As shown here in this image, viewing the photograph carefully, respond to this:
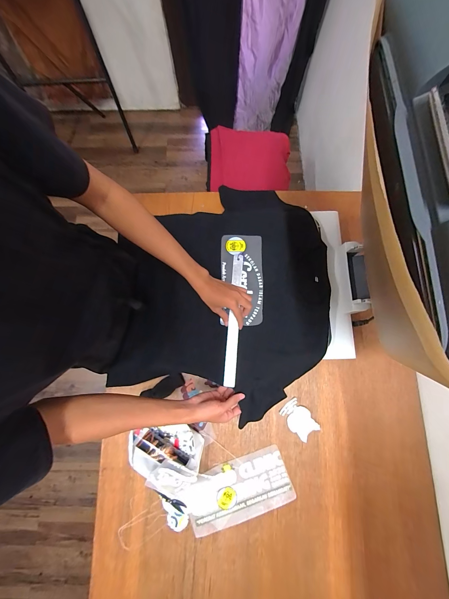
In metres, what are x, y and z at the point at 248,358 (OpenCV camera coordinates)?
(0.061, 0.149, 0.571)

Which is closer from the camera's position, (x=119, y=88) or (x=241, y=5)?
(x=241, y=5)

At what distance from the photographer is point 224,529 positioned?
594 millimetres

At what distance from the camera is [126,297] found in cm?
52.3

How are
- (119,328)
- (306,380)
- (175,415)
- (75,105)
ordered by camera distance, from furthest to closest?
(75,105)
(306,380)
(119,328)
(175,415)

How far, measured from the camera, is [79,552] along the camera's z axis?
1.26 m

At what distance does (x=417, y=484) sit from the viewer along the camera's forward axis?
59.4 cm

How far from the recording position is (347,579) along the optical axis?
566mm

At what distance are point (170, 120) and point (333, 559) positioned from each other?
7.988 ft

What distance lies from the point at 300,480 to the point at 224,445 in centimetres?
21.9

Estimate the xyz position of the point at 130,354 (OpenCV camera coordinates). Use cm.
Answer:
(-26.3, 15.4, 62.9)

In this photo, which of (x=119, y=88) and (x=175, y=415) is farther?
(x=119, y=88)

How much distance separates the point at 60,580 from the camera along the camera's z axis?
1248 mm

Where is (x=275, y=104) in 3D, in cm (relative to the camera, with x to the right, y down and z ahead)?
(36.4, -140.0, 162.0)

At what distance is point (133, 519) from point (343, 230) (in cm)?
103.1

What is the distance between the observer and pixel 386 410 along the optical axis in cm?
62.3

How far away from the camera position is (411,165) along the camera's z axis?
0.694 ft

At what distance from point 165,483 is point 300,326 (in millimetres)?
525

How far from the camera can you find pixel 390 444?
598 mm

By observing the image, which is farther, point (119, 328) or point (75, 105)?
point (75, 105)

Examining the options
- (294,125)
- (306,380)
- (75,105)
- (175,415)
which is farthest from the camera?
(294,125)

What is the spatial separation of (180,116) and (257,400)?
2.08m

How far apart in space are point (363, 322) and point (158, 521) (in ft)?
2.54
